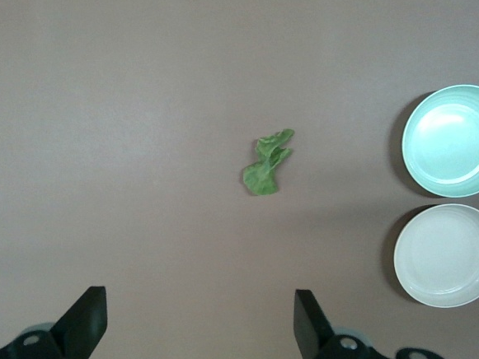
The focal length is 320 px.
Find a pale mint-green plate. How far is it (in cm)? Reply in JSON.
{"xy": [443, 133], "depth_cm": 57.4}
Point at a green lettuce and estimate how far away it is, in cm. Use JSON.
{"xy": [260, 174], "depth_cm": 57.0}
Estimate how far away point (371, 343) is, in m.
0.629
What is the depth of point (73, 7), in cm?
57.5
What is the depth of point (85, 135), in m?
0.600
